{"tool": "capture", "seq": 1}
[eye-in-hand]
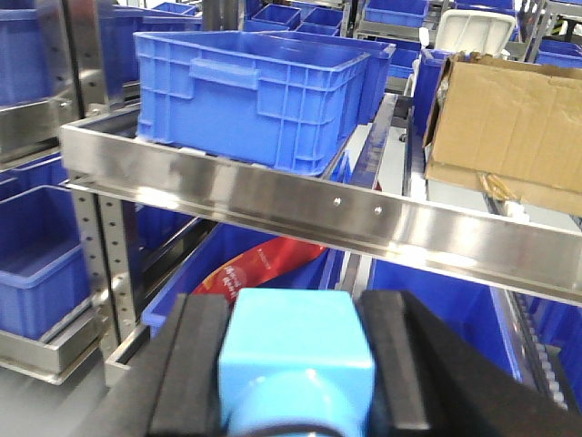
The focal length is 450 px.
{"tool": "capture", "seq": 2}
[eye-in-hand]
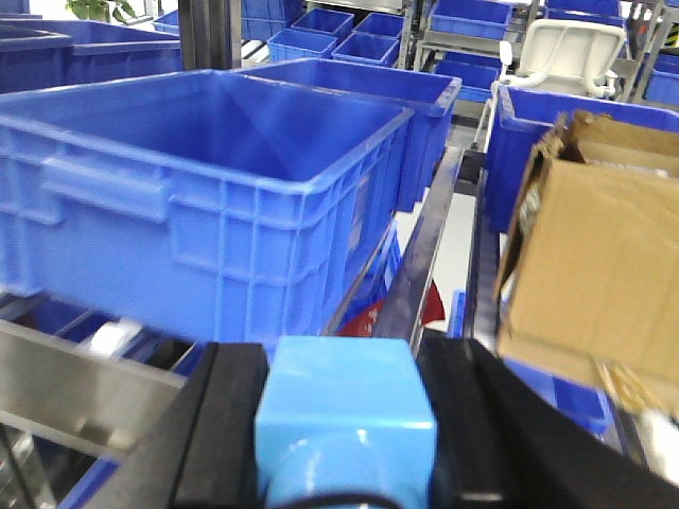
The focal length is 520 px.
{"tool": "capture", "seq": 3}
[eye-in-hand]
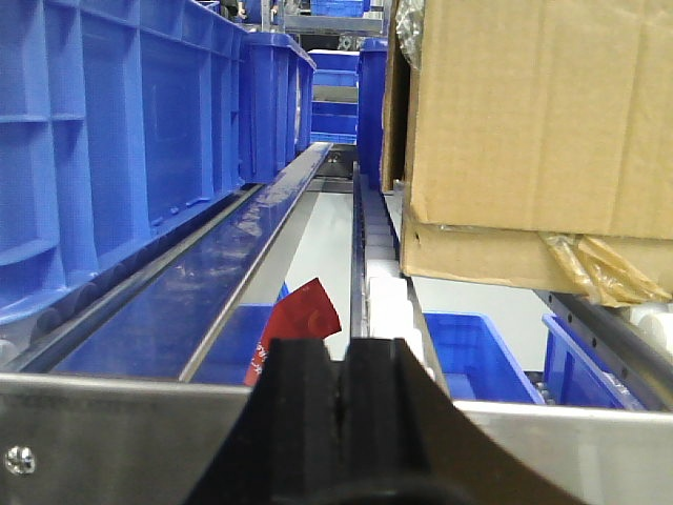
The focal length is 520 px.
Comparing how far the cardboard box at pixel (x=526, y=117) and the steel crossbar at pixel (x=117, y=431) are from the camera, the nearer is the steel crossbar.
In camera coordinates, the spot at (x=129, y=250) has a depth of 30.3 cm.
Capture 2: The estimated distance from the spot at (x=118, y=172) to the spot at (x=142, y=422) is 19.4 cm.
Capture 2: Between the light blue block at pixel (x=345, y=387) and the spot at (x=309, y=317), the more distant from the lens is the spot at (x=309, y=317).
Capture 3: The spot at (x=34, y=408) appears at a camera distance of 14.8 cm.
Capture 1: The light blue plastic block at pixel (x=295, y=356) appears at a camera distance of 8.4 cm.
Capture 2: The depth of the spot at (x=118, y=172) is 38.8 cm.
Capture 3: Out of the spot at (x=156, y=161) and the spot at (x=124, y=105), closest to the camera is the spot at (x=124, y=105).
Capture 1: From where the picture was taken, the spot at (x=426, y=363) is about 8.7 cm away.
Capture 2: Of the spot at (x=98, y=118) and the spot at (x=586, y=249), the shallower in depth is the spot at (x=586, y=249).
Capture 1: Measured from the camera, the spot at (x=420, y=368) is 8.7 cm away.
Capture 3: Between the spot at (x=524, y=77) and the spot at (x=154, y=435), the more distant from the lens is the spot at (x=524, y=77).
